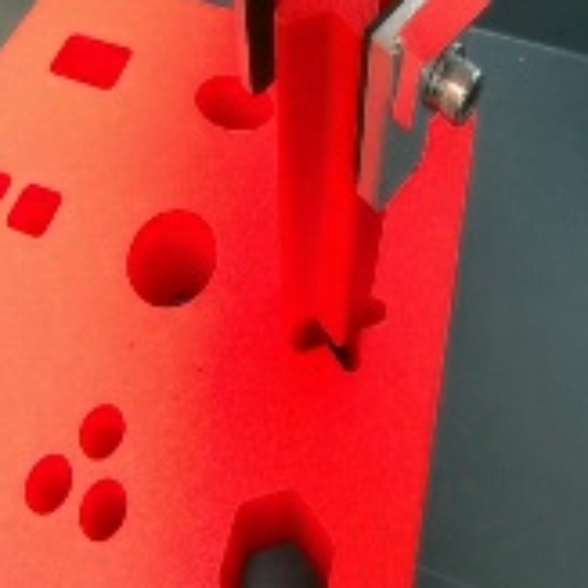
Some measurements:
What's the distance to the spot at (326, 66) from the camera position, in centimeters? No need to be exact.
13 cm.
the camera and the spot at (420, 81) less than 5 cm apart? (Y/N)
N
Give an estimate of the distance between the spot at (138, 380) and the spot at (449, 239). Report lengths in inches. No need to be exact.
Looks like 5 in.
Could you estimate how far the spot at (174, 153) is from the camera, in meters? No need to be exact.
Roughly 0.24 m.
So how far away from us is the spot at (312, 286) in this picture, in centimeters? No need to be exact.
Looks like 18 cm.
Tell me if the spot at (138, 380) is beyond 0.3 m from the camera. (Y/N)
N
